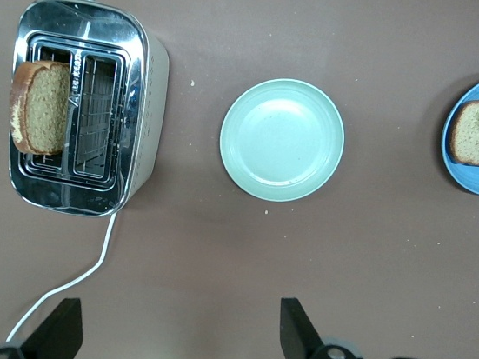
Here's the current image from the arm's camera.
**Question:** Suppose the bread slice near (x=39, y=93) leans over sideways onto the toaster near (x=118, y=63). Which side of the bread slice near (x=39, y=93) should be propped, right or left, camera's view?
**Answer:** Right

**Question:** Wiping the photo from its left edge toward its right edge, which gets reached sooner, the toaster near (x=118, y=63) or the bread slice near (x=39, y=93)?
**Answer:** The bread slice

